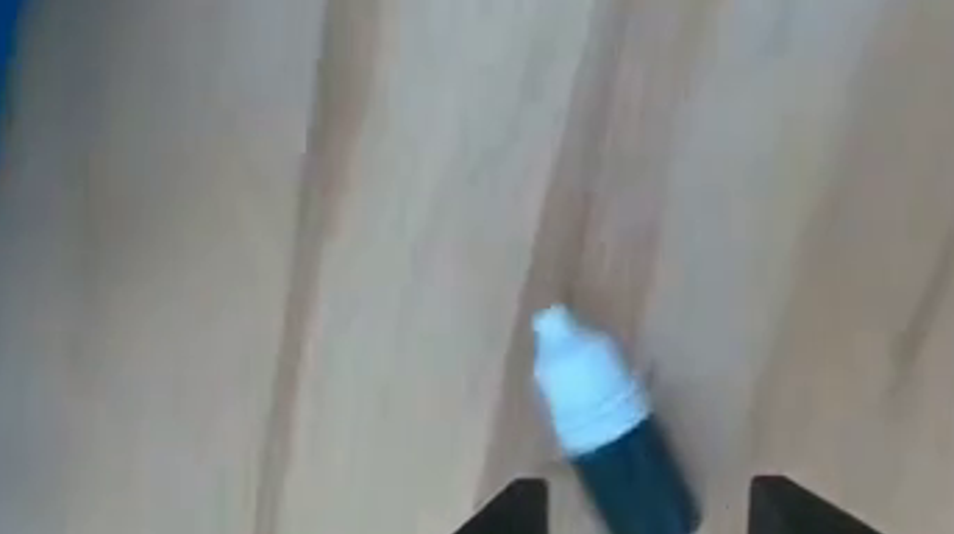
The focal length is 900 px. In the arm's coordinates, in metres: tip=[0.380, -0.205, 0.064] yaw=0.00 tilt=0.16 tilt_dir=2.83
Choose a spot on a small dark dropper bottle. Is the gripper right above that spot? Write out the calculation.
Small dark dropper bottle: at (596, 407)
Going straight down, the gripper lands at: (665, 343)
Gap right in the image ≈ -0.011 m
Gap up in the image ≈ -0.007 m
Image right, in the arm's axes = (cos(yaw), sin(yaw)) = (cos(0.00), sin(0.00)) = (1.000, 0.000)
Image up, in the arm's axes = (-sin(yaw), cos(yaw)) = (0.000, 1.000)
Move = gap right × image right + gap up × image up = -0.011 × (1.000, 0.000) + (-0.007) × (0.000, 1.000) = (-0.011, -0.007) m
Target = tip + move = (0.380, -0.205) + (-0.011, -0.007) = (0.369, -0.212) m
Distance to move = √((-0.011)² + (-0.007)²) = 0.013 m
Lined up (within 0.02 m)? 0.013 < 0.02, so yes
